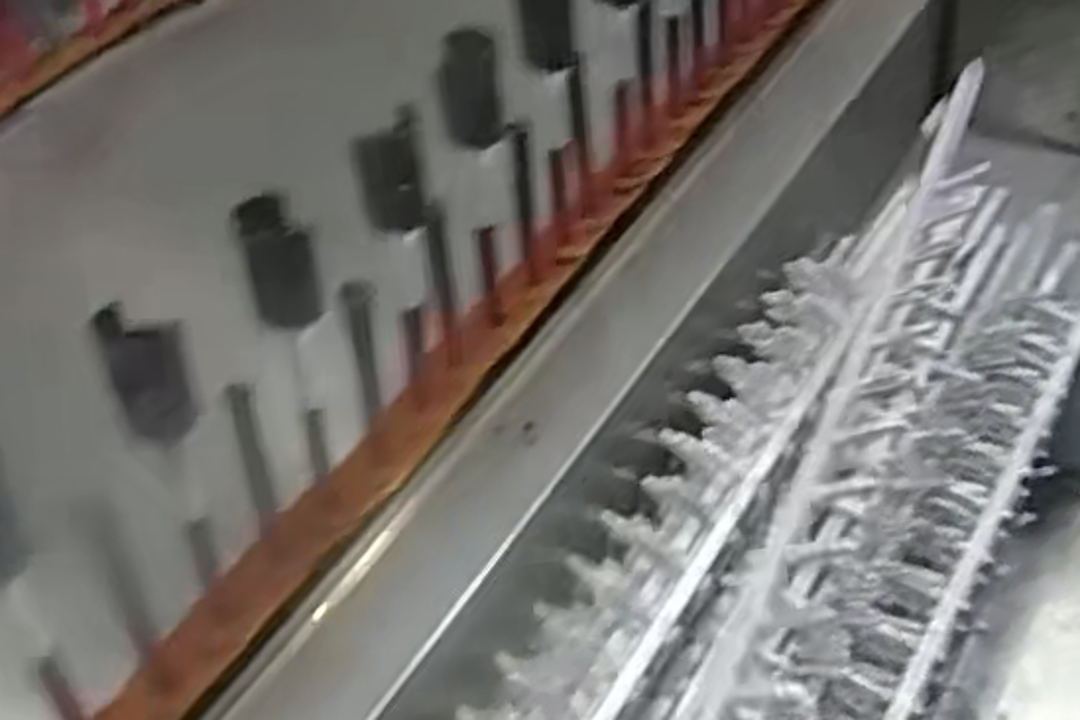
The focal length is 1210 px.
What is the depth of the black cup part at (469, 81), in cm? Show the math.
Edge pixels: (463, 26), (476, 151)
Real size ~ 7.9 cm
Size in the image = sqrt((476 - 463)**2 + (151 - 26)**2) = 126 px
Distance = focal length * real size / size in the image = 1210 * 7.9 / 126 = 75.9 cm
